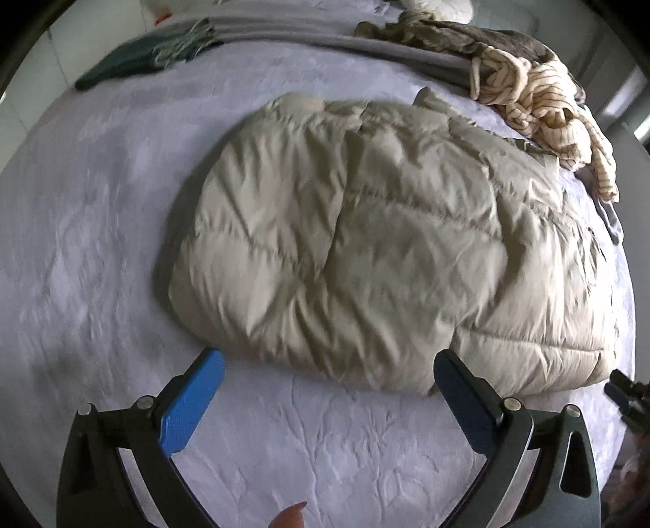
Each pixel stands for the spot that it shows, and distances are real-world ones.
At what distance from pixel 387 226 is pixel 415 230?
17mm

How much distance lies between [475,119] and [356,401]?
1.519 feet

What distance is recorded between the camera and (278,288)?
148 mm

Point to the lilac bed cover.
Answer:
(101, 243)

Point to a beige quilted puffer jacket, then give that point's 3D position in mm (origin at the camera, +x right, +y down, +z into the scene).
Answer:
(365, 243), at (23, -18, 144)

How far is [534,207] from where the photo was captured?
14.7 centimetres

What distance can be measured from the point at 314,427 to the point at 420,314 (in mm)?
99

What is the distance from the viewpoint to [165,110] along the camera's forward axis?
8.63 inches

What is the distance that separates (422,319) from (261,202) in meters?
0.13

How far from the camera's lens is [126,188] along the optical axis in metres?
0.18

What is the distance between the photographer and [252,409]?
14.1 cm

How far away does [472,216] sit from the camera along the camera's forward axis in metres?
0.14

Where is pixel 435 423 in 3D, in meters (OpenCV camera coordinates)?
(0.081, 0.110, 0.147)

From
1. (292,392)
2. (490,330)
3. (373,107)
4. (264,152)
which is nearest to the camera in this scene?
(490,330)

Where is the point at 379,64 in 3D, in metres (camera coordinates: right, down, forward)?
(0.102, -0.395, 0.339)

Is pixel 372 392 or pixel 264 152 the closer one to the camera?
pixel 372 392

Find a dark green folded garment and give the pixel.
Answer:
(142, 61)

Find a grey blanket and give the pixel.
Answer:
(325, 36)

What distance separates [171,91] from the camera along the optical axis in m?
0.24

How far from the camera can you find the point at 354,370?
0.13 m

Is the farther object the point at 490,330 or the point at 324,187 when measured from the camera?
the point at 324,187
